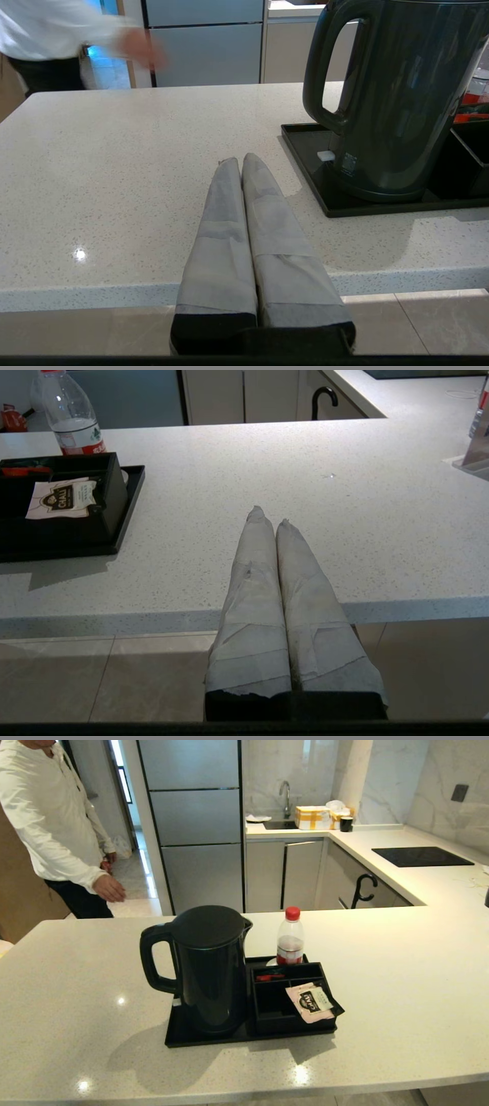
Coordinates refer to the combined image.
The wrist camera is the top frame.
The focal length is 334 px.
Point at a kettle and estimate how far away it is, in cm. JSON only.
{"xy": [398, 91], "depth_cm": 37.4}
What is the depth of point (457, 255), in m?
0.384
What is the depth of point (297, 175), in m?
0.511
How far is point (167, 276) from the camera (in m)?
0.364
